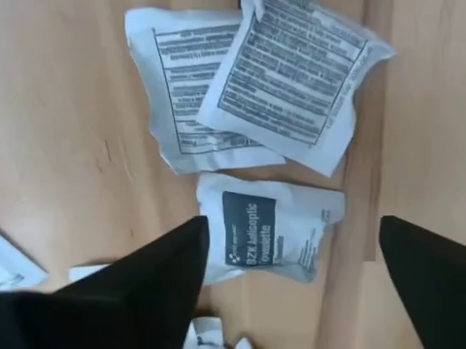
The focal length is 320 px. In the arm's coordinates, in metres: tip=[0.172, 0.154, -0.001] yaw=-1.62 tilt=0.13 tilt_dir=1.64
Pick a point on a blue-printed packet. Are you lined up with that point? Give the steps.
Blue-printed packet: pixel (270, 233)
Spot straight below the gripper: (300, 217)
Gap right in the picture ≈ -0.012 m
Gap up in the picture ≈ -0.008 m
Picture right, in the arm's axes = (cos(yaw), sin(yaw)) = (cos(-1.62), sin(-1.62)) = (-0.049, -0.999)
Picture up, in the arm's axes = (-sin(yaw), cos(yaw)) = (0.999, -0.049)
Move = gap right × picture right + gap up × picture up = -0.012 × (-0.049, -0.999) + (-0.008) × (0.999, -0.049) = (-0.007, 0.012) m
Goal = tip + move = (0.172, 0.154) + (-0.007, 0.012) = (0.165, 0.166) m
Distance to move = √((-0.007)² + 0.012²) = 0.014 m
Lined up (within 0.02 m)? 0.014 < 0.02, so yes
